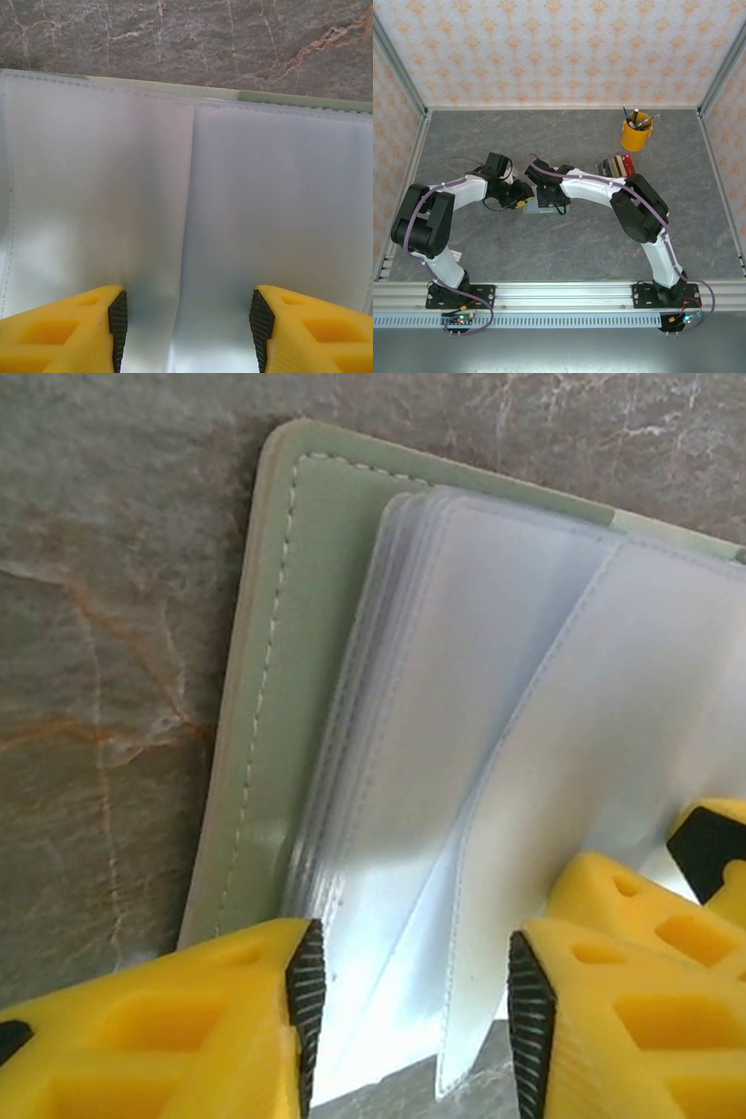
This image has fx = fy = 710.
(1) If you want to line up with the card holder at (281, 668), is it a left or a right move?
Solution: left
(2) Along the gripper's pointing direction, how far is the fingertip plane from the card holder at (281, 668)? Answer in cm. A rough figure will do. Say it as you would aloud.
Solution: one centimetre
